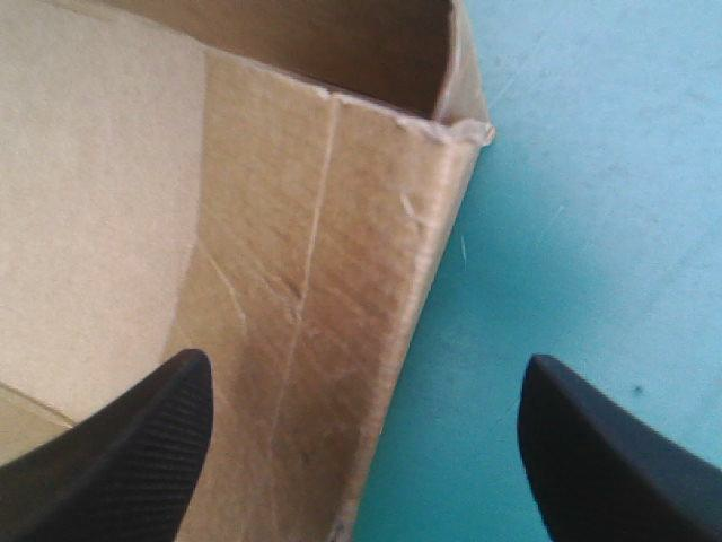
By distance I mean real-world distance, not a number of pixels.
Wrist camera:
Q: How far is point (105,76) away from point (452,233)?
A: About 6.0in
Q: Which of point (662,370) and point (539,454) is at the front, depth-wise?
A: Point (539,454)
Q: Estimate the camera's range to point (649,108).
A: About 7.1in
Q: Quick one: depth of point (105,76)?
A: About 9.0in
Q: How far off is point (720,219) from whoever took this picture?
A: About 7.1in
